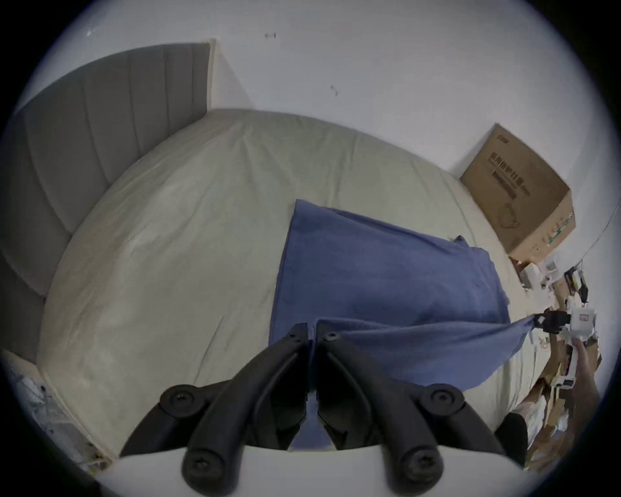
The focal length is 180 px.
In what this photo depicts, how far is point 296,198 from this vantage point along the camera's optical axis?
1.134ft

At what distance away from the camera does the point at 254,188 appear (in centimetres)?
33.9

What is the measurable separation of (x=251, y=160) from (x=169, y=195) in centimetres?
20.9

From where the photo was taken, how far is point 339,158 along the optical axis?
499 mm

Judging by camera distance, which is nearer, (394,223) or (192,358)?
(192,358)

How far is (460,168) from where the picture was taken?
82.6 cm

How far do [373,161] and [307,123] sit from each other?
13.43 inches

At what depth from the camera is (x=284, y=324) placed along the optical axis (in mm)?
210

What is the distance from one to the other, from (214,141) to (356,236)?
0.48 m

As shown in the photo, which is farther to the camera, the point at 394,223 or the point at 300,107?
the point at 300,107

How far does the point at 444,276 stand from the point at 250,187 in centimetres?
43.8

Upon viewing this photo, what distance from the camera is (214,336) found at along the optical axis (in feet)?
0.60

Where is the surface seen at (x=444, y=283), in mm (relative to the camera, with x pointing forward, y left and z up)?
(305, -271, -69)

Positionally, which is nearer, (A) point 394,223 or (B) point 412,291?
(B) point 412,291

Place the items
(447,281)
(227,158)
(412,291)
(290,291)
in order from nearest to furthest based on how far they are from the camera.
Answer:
(290,291) < (412,291) < (447,281) < (227,158)

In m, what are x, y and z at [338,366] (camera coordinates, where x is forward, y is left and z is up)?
(0.070, -0.012, -0.051)

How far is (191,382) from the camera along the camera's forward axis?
142mm

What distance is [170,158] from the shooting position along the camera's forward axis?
1.168ft

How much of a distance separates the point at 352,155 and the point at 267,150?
27.2 centimetres

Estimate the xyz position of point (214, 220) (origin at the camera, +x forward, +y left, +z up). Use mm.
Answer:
(274, 158, 47)

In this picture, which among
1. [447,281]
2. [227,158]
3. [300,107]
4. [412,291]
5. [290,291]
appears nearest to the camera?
[290,291]

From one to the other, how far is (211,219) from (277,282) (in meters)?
0.15

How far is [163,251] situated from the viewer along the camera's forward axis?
22.1cm
